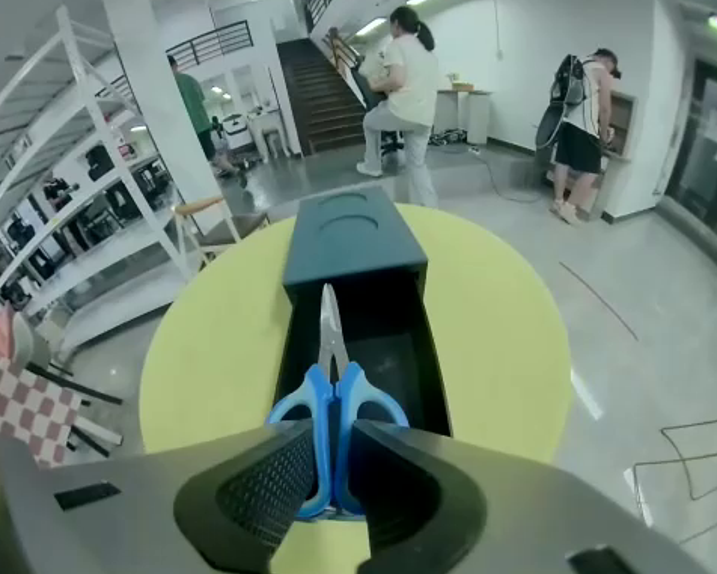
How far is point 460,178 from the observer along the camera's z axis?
1.934 m

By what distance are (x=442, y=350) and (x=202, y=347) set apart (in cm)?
29.4

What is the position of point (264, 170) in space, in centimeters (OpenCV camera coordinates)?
(-116.1, -148.8, 257.8)

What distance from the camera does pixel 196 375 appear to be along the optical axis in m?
0.222

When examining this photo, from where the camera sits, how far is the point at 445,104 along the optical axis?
8.616 feet

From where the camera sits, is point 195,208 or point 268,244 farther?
point 195,208

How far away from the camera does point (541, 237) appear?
1.500 m

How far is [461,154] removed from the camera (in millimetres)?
2179

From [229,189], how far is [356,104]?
2369 millimetres

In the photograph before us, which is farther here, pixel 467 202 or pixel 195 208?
pixel 467 202

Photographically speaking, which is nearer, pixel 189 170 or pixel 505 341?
pixel 505 341

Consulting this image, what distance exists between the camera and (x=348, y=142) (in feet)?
9.620

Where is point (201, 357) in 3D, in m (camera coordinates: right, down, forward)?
(-0.199, 0.088, 0.240)

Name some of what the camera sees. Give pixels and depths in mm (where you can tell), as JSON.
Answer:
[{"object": "open drawer", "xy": [387, 333], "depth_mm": 260}, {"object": "scissors", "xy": [330, 399]}]

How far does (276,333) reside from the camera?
25.6cm

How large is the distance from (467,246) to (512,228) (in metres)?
1.681

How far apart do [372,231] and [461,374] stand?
179 millimetres

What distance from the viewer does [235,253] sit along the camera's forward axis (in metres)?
0.399
